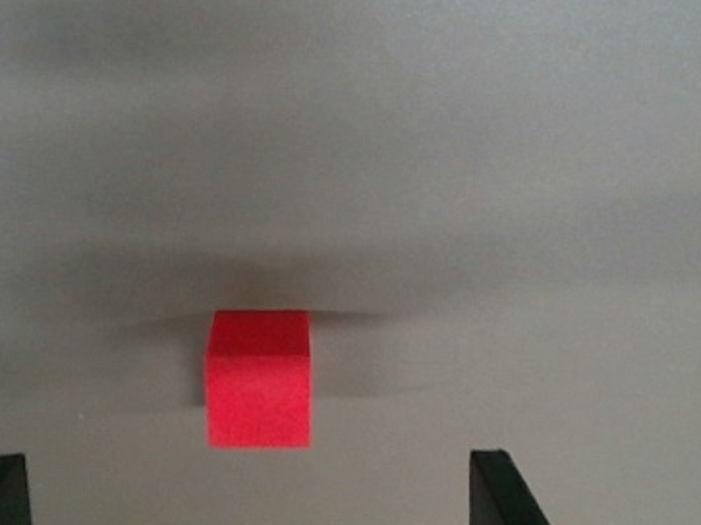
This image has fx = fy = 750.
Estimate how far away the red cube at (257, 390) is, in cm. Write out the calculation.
Actual size ≈ 4.6 cm
Endpoints: (257, 311), (257, 446)
Size in the image = 446 − 311 = 135 px
Distance from the camera = focal length × actual size / size in the image = 750 × 4.6 / 135 = 25.6 cm
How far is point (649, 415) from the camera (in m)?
0.290
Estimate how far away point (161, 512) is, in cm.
30.1
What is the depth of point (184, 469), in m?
0.295
